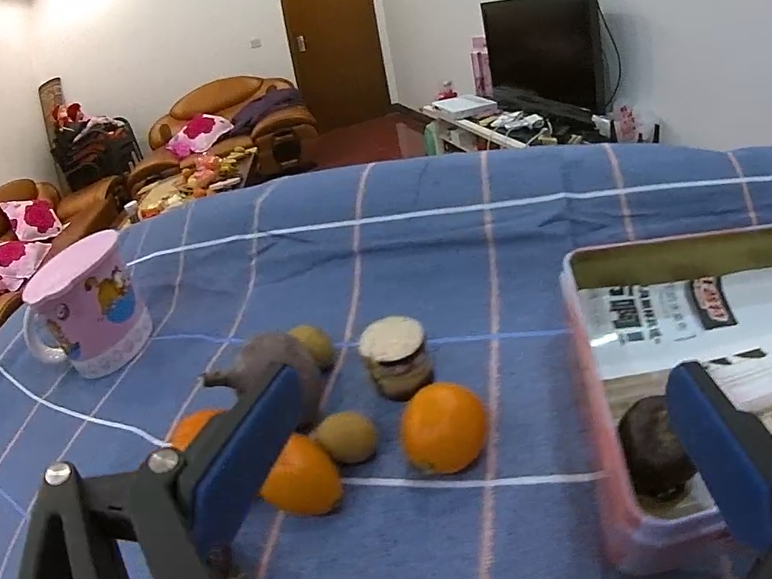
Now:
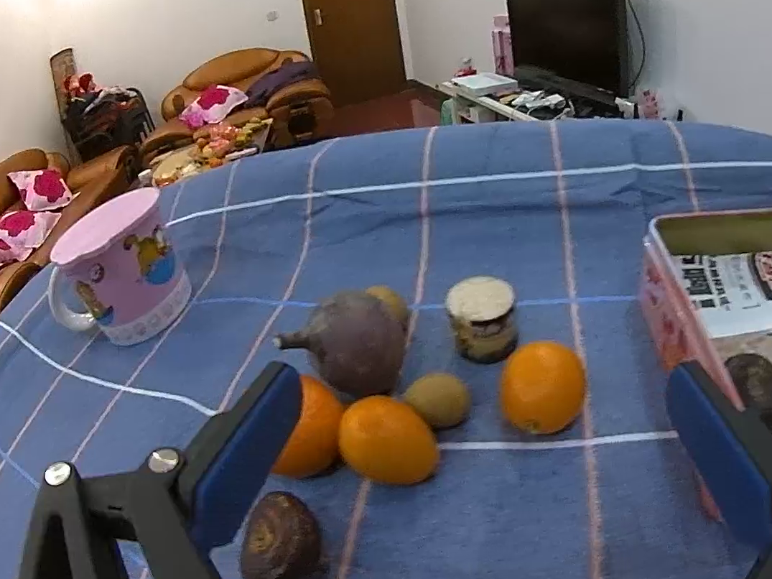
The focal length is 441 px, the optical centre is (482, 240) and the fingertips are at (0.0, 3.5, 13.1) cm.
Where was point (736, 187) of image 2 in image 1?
[676, 210]
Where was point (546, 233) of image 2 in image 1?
[473, 268]
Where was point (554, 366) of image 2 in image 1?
[451, 408]
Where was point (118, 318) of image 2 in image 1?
[84, 353]
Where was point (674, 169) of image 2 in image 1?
[607, 196]
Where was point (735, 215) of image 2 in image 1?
[667, 241]
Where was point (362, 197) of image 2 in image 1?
[301, 236]
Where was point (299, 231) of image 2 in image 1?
[246, 270]
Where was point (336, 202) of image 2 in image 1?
[279, 241]
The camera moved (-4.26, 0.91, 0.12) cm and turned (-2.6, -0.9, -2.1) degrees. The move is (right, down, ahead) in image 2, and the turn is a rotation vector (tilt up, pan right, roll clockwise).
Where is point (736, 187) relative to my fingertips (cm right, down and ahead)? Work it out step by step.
Same point in image 1: (676, 210)
Lens distortion: too large to triangulate
Depth ≈ 26.5 cm
Right of the camera ≈ 17.5 cm
Down from the camera ≈ -3.6 cm
Offset = (right, down, depth) − fingertips = (17.5, -3.6, 26.5) − (0.0, 3.5, 13.1) = (17.5, -7.1, 13.4) cm
Between the fingers? no
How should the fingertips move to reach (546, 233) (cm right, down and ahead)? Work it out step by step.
Same point in image 1: (473, 268)
Lens distortion: small
Without the rotation = (473, 268) rotated by (2.6, 0.9, 2.1) degrees = (479, 248)
Disparity in x = 479 − 546 = -67 px
Pixels from centre = 479 − 482 = -3 px
Depth = (focal length × move right − pixels from centre × move ahead) / disparity = (441 × (-4.26) − (-3) × 0.12) / (-67) = (-1878.66 − (-0.36)) / (-67) = -1878.3 / (-67) = 28.0 cm
Right of the camera = (x − centre x) × depth / focal length = (546 − 482) × 28.0 / 441 = 4.1 cm
Down from the camera = (y − centre y) × depth / focal length = (233 − 240) × 28.0 / 441 = -0.4 cm
Offset = (right, down, depth) − fingertips = (4.1, -0.4, 28.0) − (0.0, 3.5, 13.1) = (4.1, -3.9, 14.9) cm
Between the fingers? no
